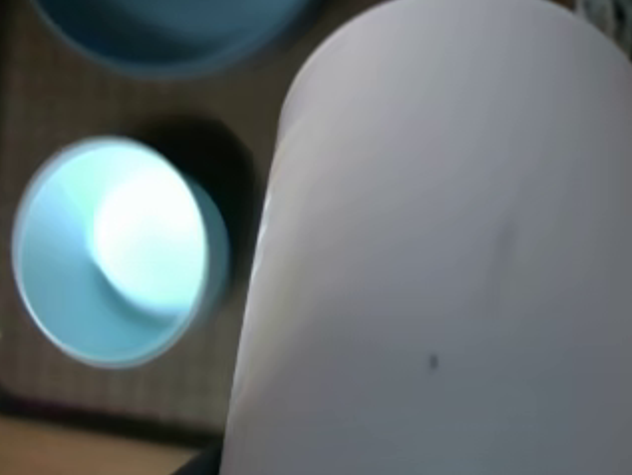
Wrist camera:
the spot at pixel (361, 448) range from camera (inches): 2.7
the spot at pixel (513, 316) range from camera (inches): 2.7
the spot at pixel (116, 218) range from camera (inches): 16.5
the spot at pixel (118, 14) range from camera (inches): 16.7
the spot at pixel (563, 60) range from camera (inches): 3.7
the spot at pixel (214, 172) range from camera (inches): 16.0
